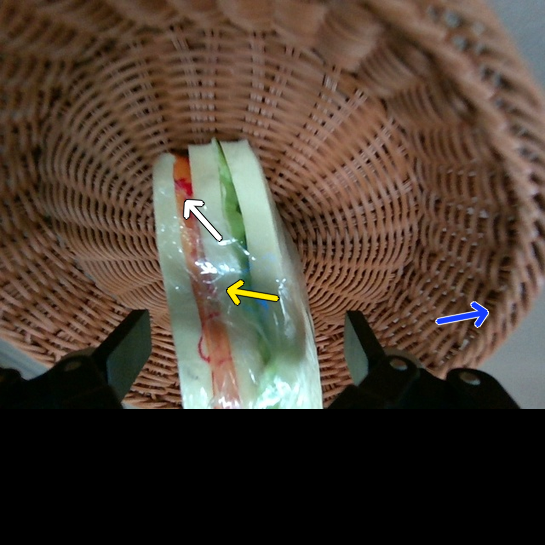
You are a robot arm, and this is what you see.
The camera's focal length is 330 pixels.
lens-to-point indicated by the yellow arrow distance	0.131 metres
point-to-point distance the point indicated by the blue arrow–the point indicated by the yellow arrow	0.122 metres
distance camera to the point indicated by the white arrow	0.137 metres
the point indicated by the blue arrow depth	0.155 metres
